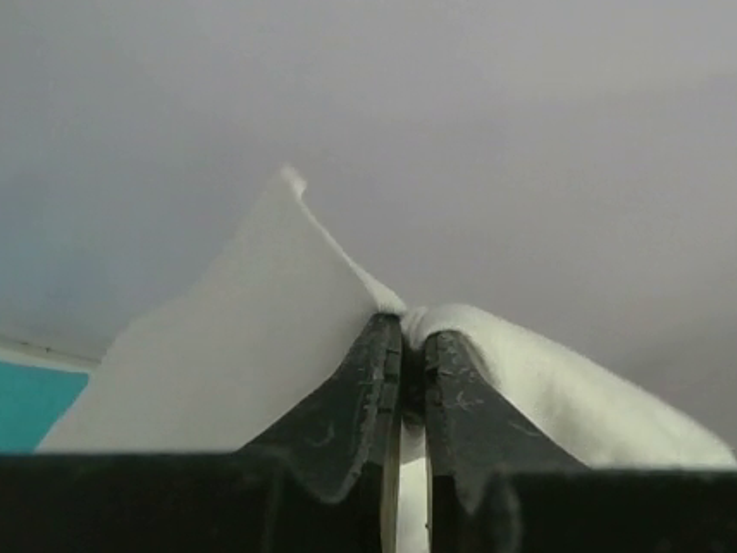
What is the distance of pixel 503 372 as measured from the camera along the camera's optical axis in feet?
0.495

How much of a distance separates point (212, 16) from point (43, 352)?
1.322 ft

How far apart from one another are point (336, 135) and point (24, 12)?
0.213m

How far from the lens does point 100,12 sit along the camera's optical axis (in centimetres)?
46.5

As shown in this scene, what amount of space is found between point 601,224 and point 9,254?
1.623 ft

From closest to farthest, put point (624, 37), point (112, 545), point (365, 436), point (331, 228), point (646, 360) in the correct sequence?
point (112, 545), point (365, 436), point (624, 37), point (331, 228), point (646, 360)

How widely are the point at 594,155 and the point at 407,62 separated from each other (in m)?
0.170

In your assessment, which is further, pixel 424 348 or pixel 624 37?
pixel 624 37

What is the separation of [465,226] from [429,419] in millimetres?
528

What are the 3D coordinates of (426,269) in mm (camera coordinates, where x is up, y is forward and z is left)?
(6, 653, -52)

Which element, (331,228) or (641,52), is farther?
(331,228)

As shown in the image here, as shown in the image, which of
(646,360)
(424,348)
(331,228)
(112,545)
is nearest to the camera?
(112,545)

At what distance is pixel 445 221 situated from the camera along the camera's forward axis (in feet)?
1.998

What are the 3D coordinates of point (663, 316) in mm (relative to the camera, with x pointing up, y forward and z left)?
(-39, 711, -291)

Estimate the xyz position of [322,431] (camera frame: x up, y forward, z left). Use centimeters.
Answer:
(-1.8, 8.8, 0.5)

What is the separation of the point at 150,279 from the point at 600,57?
0.414 metres

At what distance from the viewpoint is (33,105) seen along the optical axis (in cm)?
51.8

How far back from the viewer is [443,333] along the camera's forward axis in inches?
5.11

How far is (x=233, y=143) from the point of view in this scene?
1.785 feet

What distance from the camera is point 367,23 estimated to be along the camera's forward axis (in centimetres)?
47.2

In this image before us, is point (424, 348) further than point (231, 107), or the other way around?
point (231, 107)

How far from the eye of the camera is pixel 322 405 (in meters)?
0.097

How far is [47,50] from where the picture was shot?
48.6 cm
